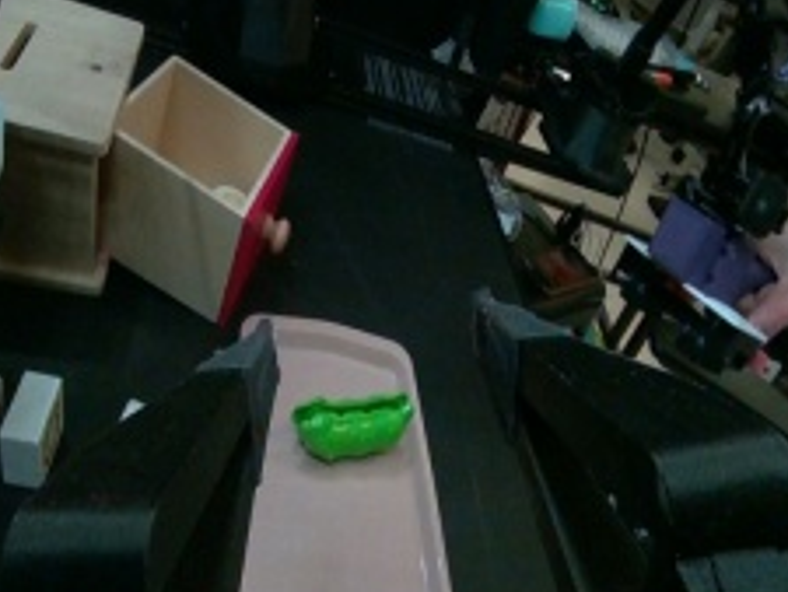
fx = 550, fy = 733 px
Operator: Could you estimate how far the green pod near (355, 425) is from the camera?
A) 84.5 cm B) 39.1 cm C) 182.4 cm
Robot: B
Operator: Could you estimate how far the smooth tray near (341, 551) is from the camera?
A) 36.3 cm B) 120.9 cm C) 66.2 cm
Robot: A
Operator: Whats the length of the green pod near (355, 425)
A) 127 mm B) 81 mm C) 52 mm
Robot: B
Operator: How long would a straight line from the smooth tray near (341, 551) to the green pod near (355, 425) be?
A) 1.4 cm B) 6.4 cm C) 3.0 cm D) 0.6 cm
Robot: B
